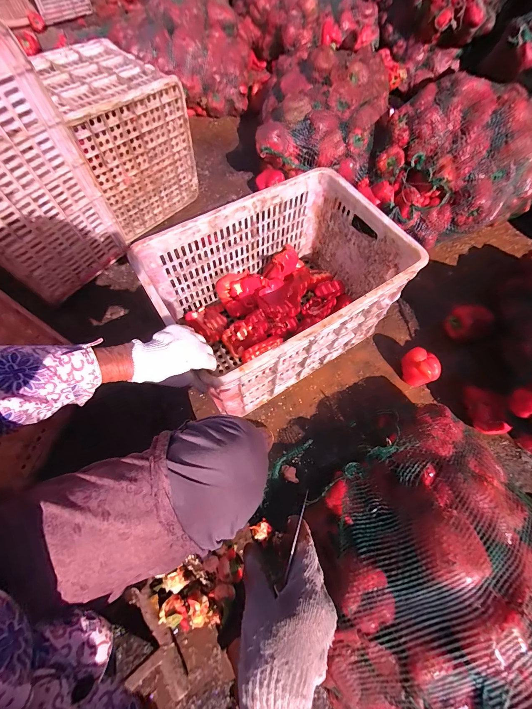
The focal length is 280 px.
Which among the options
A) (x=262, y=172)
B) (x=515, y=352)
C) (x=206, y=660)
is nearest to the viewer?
(x=206, y=660)

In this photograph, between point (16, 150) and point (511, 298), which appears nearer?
point (16, 150)

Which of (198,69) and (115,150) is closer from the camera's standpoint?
(115,150)

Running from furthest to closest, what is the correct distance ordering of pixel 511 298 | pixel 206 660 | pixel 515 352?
1. pixel 511 298
2. pixel 515 352
3. pixel 206 660

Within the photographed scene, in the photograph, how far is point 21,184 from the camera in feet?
1.969

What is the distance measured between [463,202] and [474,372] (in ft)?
1.631

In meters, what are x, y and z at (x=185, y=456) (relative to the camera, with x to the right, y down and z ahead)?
(-0.073, 0.093, 0.253)

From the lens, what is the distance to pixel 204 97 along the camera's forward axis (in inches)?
47.47

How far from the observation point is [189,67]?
1.135 m

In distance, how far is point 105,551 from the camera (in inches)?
9.32

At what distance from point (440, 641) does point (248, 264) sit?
81.9 centimetres

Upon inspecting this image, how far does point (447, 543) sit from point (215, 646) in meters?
0.475

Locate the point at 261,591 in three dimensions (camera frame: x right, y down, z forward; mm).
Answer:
(-3, 214, 248)

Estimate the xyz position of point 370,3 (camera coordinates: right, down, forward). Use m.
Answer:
(0.493, -1.640, 1.346)

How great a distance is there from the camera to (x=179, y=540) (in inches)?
9.16

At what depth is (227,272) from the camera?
2.509 ft

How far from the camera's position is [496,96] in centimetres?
79.7

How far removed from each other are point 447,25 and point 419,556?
189.1cm

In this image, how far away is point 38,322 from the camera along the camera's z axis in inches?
21.53

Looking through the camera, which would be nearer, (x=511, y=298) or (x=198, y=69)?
(x=511, y=298)

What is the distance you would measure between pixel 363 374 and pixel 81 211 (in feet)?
2.793

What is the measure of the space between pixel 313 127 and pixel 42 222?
32.93 inches

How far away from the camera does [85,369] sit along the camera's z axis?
33.3 centimetres
